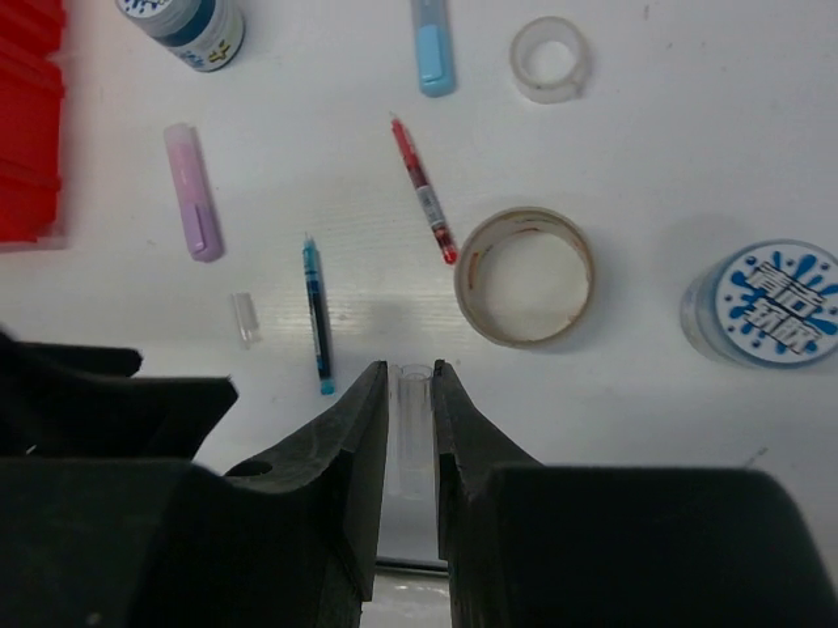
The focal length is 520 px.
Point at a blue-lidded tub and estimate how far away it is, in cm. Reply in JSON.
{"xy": [764, 308], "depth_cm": 24.7}
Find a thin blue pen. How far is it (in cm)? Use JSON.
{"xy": [309, 249], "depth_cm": 38.7}
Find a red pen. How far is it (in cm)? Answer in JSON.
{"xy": [428, 202], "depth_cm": 36.2}
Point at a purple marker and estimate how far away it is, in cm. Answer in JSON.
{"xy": [204, 247], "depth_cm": 40.1}
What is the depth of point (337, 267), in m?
0.384
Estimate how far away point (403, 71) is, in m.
0.382
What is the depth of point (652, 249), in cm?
32.7
